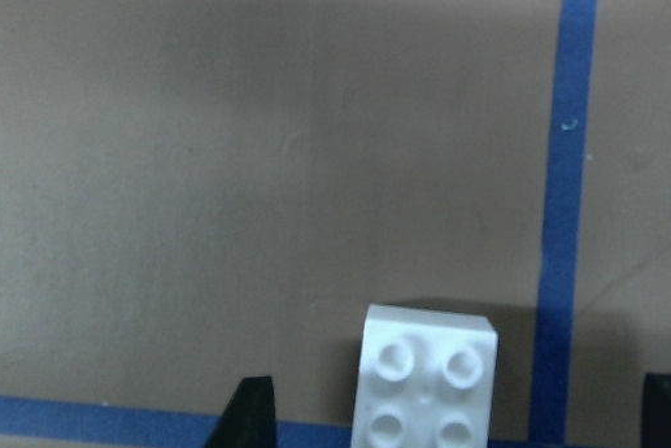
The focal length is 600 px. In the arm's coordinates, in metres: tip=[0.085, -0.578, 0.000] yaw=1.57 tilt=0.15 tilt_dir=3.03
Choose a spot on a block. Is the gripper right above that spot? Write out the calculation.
Block: at (427, 361)
Where the gripper would land: (461, 384)
Offset right in the image ≈ -0.010 m
Offset up in the image ≈ 0.009 m
Image right, in the arm's axes = (cos(yaw), sin(yaw)) = (cos(1.57), sin(1.57)) = (0.001, 1.000)
Image up, in the arm's axes = (-sin(yaw), cos(yaw)) = (-1.000, 0.001)
Move = offset right · image right + offset up · image up = -0.010 · (0.001, 1.000) + 0.009 · (-1.000, 0.001) = (-0.009, -0.010) m
Target = tip + move = (0.085, -0.578) + (-0.009, -0.010) = (0.076, -0.588) m
Distance to move = √((-0.009)² + (-0.010)²) = 0.013 m
Lined up (within 0.02 m)? 0.013 < 0.02, so yes
